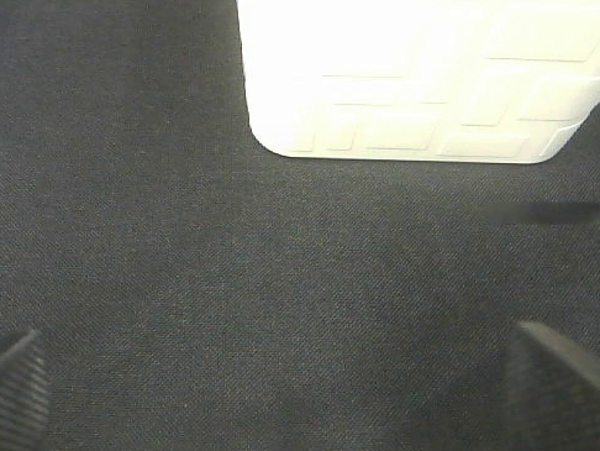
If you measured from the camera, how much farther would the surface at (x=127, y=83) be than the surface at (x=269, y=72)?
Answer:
~113 millimetres
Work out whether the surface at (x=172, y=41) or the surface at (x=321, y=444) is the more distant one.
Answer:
The surface at (x=172, y=41)
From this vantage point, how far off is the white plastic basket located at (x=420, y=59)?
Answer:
~328 millimetres
